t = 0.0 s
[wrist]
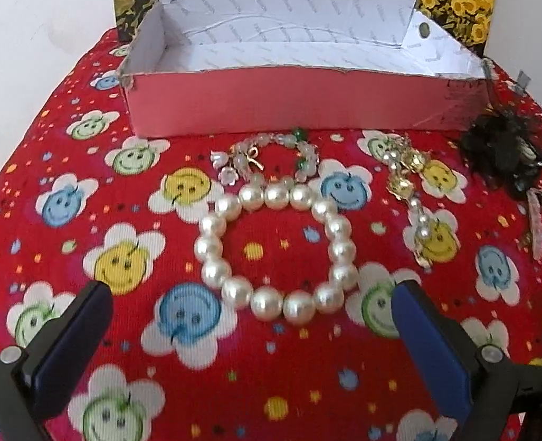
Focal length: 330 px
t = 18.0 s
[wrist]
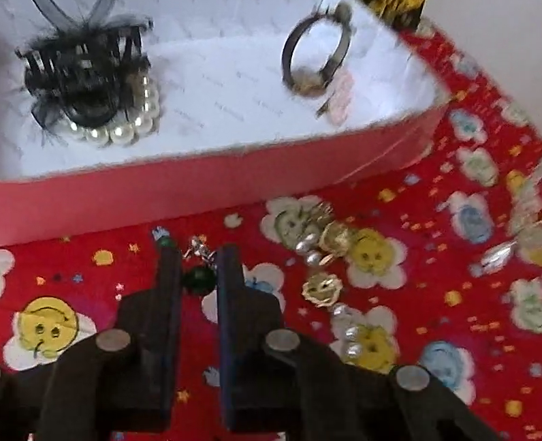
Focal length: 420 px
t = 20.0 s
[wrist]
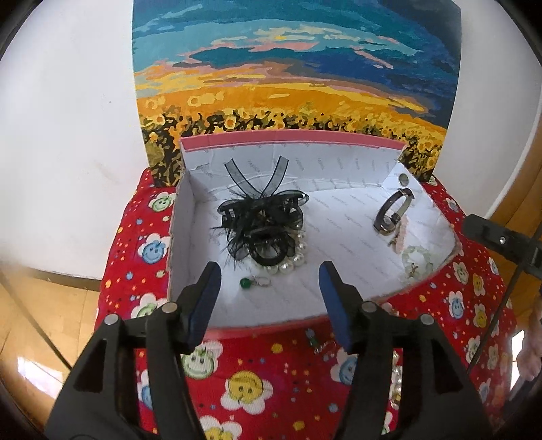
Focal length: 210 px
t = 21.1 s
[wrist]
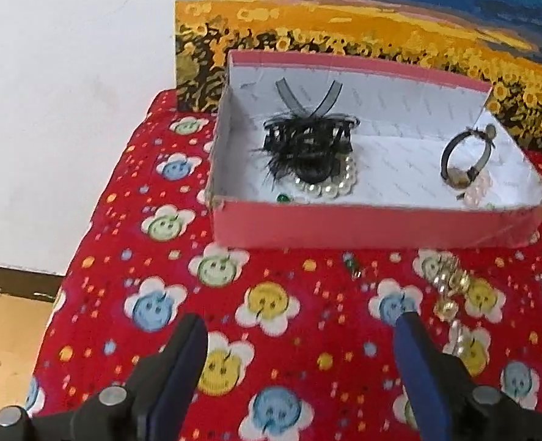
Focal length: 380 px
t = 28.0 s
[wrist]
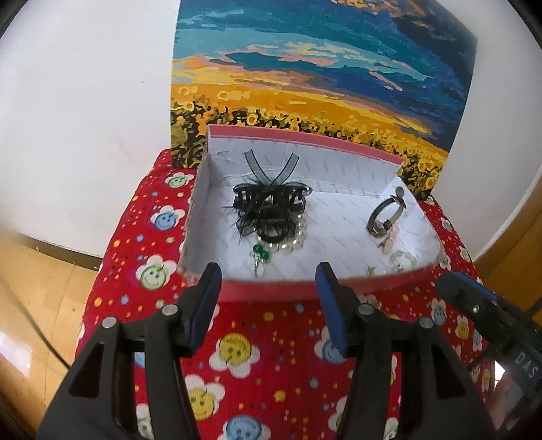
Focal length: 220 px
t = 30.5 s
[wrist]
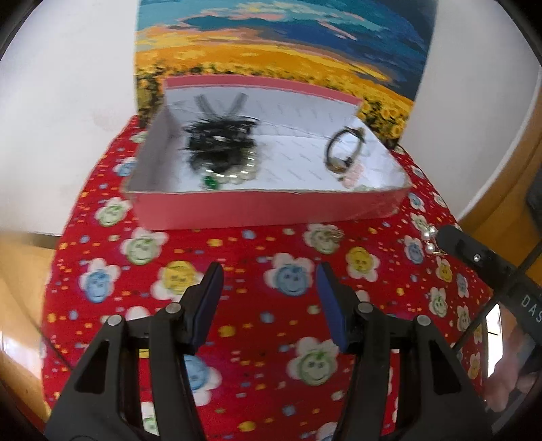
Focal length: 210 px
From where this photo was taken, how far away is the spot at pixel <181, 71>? That's 8.9 in.
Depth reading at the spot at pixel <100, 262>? It's 5.2 in away.
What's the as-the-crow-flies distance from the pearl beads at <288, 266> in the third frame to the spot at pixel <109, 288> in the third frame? Roughly 7.3 in in a straight line.
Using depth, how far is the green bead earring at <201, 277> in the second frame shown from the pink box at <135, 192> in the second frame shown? About 2.5 in apart.
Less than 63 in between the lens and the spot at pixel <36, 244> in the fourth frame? Yes.
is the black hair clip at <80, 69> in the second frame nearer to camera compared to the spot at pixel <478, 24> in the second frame Yes.
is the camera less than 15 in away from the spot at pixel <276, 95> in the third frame Yes.
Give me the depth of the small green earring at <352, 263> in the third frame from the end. I'd say 10.4 in.
